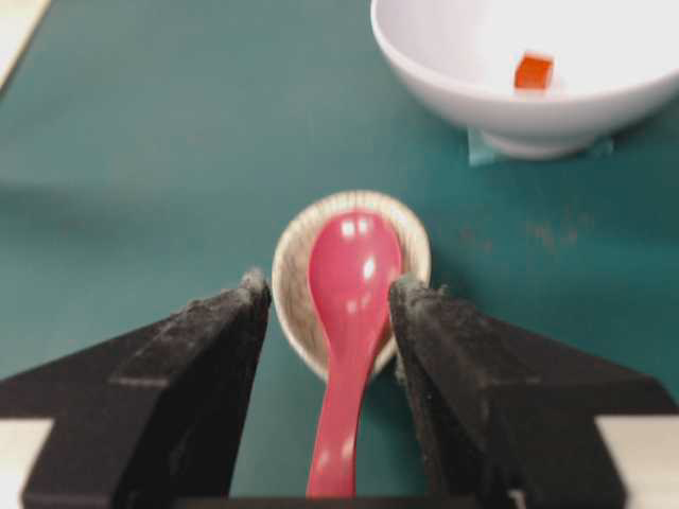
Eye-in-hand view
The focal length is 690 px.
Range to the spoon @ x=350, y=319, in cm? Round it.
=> About 26 centimetres.
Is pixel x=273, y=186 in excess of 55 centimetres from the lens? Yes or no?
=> no
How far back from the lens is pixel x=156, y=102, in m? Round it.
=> The depth is 0.42 metres.
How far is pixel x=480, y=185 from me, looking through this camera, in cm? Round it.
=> About 33 centimetres from the camera.
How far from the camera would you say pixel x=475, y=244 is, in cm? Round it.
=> Approximately 30 centimetres.
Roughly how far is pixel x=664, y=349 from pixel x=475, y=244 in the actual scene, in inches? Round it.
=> roughly 3 inches
